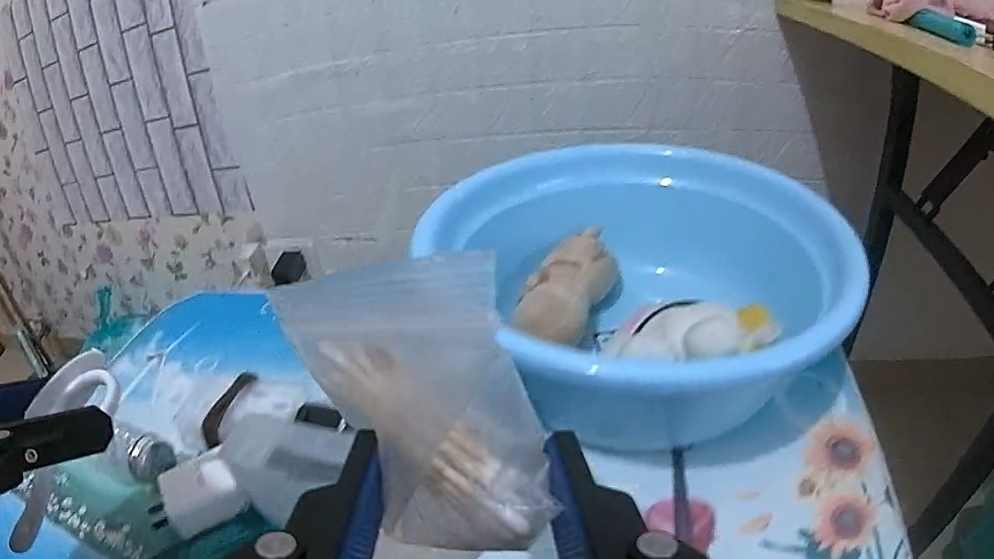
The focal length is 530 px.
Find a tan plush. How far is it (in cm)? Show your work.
Position in the image: (576, 273)
Edges: (539, 266), (597, 301)
Size in the image = sqrt((597 - 539)^2 + (301 - 266)^2) = 68 px
Real size: about 4.4 cm
Depth = focal length * real size / size in the image = 530 * 4.4 / 68 = 34.3 cm
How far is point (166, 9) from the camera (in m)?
0.72
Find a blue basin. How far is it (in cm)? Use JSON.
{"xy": [692, 222], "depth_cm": 36.1}
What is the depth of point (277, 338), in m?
0.41
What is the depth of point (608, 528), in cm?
8.4
